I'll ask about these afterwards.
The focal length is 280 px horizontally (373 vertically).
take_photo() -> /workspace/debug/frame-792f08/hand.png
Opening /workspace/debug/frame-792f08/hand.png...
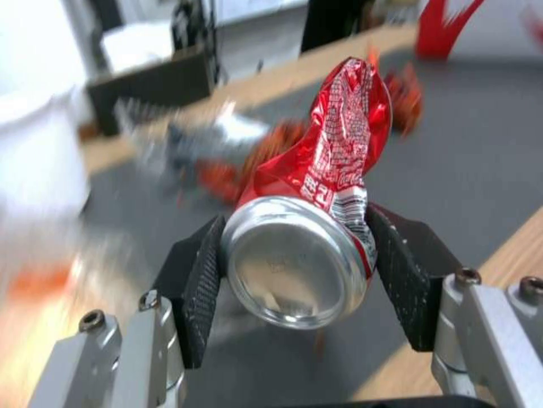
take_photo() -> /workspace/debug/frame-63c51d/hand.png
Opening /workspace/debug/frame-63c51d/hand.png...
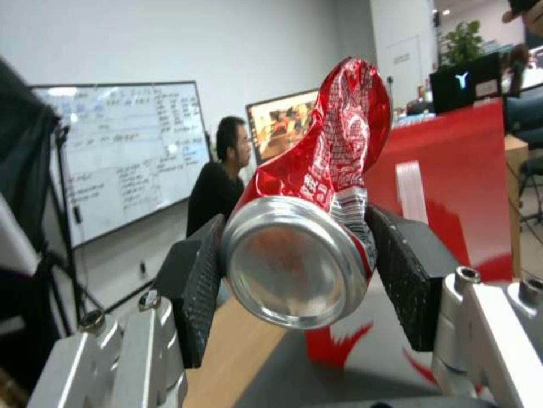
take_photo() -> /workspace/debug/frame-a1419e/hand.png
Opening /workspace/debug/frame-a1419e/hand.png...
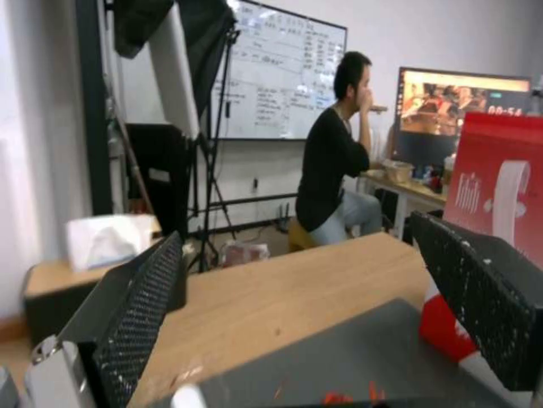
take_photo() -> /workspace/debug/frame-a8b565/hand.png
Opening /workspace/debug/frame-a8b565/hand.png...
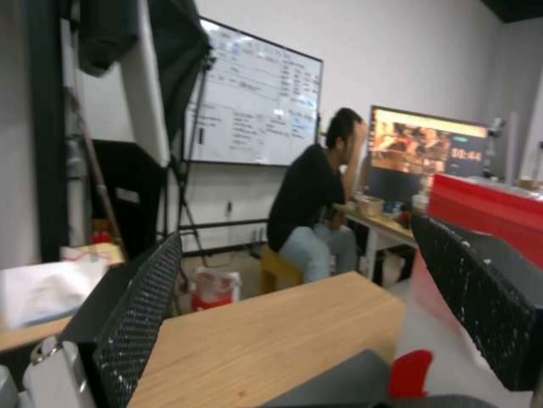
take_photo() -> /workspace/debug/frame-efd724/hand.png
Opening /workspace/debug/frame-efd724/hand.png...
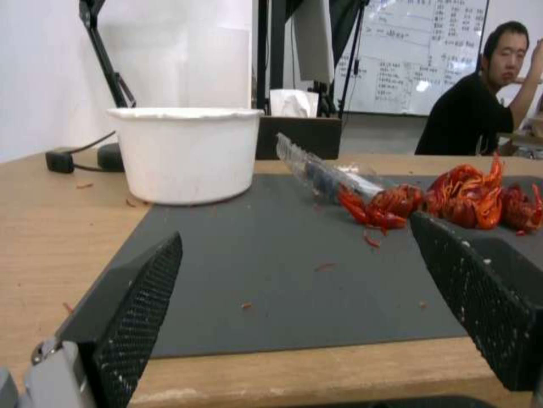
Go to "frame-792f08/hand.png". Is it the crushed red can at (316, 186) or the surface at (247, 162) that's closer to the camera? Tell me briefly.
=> The crushed red can at (316, 186) is in front.
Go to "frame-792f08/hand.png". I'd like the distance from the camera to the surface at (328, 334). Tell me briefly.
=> Close to 15.1 cm.
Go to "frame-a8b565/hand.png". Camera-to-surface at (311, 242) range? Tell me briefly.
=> About 176.1 cm from the camera.
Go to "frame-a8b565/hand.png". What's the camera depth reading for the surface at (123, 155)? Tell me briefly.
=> 216.8 cm.
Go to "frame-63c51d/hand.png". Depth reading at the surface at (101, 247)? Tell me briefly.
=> That's 228.9 cm.
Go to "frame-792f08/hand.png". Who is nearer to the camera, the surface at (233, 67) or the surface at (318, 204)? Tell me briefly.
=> It looks like the surface at (318, 204) is nearer.
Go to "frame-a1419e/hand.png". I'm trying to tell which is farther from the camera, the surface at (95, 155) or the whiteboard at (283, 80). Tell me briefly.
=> Looks like the whiteboard at (283, 80).
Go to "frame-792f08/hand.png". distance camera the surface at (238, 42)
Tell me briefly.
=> That's 262.3 cm.
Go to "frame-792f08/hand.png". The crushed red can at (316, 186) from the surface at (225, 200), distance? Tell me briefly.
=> Straight line: 14.0 cm.
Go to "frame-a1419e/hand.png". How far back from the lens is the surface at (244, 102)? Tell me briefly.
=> It's roughly 239.4 cm from the lens.
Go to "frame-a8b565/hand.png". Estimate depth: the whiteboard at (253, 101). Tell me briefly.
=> Depth: 250.3 cm.
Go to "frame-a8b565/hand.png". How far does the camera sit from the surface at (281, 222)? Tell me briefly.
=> I'd estimate 185.8 cm.
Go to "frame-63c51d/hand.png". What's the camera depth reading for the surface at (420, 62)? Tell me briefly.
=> It's about 499.7 cm away.
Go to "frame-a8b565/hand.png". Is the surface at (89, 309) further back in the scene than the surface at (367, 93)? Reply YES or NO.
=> NO
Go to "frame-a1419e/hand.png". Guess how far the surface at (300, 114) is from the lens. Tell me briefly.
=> It's roughly 269.1 cm from the lens.
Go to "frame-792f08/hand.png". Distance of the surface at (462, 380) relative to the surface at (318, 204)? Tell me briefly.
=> Roughly 7.0 cm.
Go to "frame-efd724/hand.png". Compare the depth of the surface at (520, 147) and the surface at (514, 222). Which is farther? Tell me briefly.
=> The surface at (520, 147) is farther.
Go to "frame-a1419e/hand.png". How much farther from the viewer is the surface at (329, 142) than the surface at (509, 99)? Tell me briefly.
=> 42.5 cm more distance.
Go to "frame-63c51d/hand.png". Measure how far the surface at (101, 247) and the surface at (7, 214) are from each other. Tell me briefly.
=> I'd say 166.2 cm.
